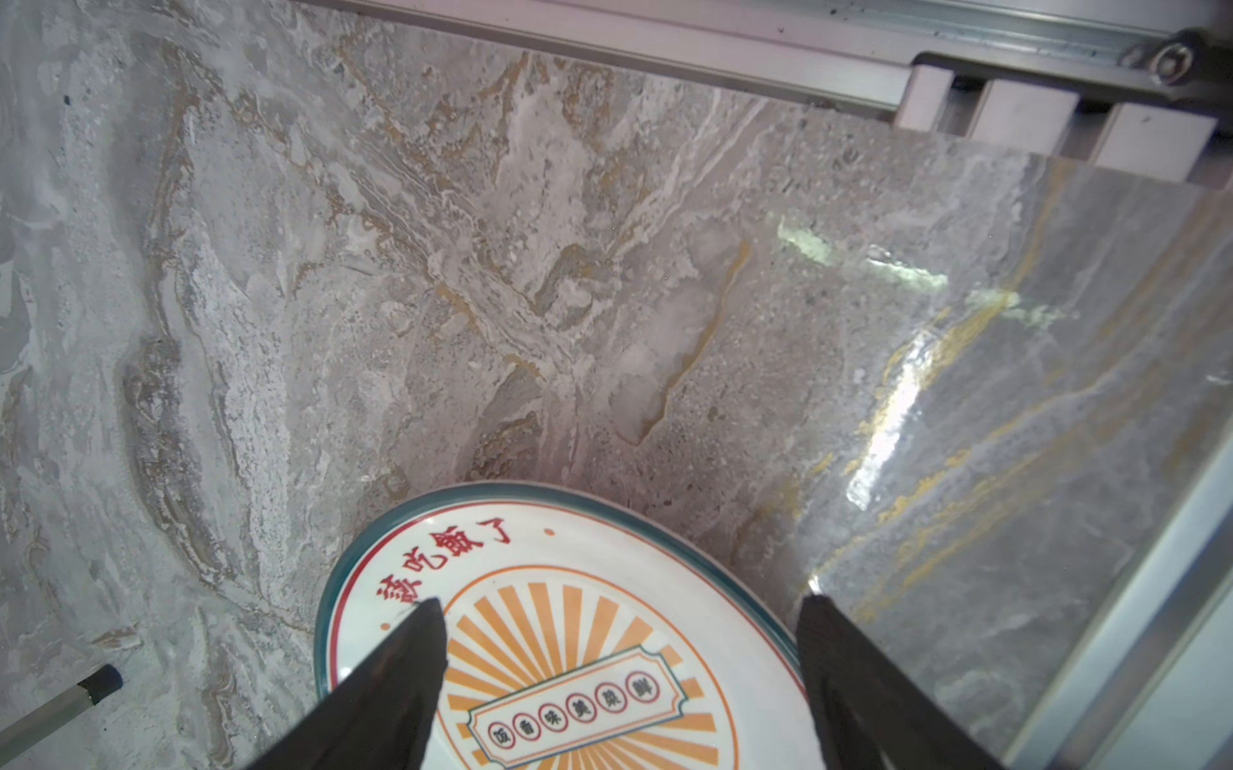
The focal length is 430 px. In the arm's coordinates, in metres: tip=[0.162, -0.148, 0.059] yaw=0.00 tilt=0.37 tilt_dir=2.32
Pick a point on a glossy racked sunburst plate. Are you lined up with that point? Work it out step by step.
Glossy racked sunburst plate: at (623, 659)
Spot straight below the gripper: (645, 548)
Gap right in the image ≈ -0.009 m
Gap up in the image ≈ -0.048 m
Image right, in the arm's axes = (cos(yaw), sin(yaw)) = (cos(0.00), sin(0.00)) = (1.000, 0.000)
Image up, in the arm's axes = (-sin(yaw), cos(yaw)) = (0.000, 1.000)
Move = gap right × image right + gap up × image up = -0.009 × (1.000, 0.000) + (-0.048) × (0.000, 1.000) = (-0.009, -0.048) m
Target = tip + move = (0.162, -0.148) + (-0.009, -0.048) = (0.153, -0.196) m
Length of the move = √((-0.009)² + (-0.048)²) = 0.049 m
Lined up (within 0.02 m)? 0.049 ≥ 0.02, so no
